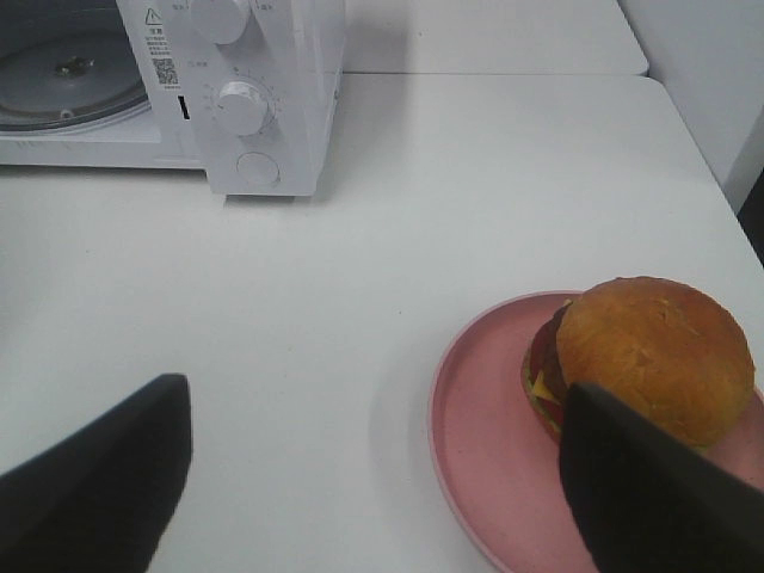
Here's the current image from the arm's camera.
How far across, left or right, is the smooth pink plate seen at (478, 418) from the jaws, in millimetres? The lateral move that lines the hand up with the smooth pink plate seen at (478, 418) is 63 mm to the right.
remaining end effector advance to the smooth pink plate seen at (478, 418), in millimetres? The axial distance from the jaws to the smooth pink plate seen at (478, 418) is 209 mm.
